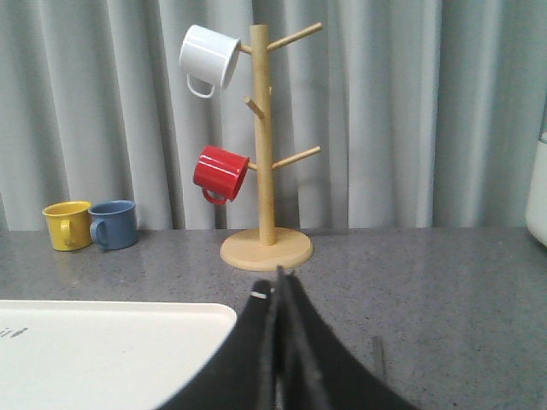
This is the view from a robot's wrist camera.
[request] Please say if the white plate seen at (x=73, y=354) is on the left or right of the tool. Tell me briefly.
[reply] The answer is left.
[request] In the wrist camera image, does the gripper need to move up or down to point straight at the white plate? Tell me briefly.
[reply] That's a move down.
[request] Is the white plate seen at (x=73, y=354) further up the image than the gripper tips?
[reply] No.
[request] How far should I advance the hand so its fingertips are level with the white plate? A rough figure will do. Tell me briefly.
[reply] The white plate: 26 cm.
